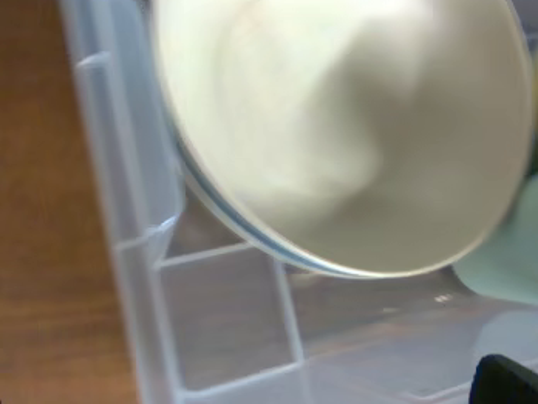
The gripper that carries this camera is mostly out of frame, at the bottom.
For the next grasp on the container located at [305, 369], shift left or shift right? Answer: Right
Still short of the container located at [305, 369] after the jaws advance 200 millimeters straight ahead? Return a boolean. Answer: False
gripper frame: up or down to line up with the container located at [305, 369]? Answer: Down
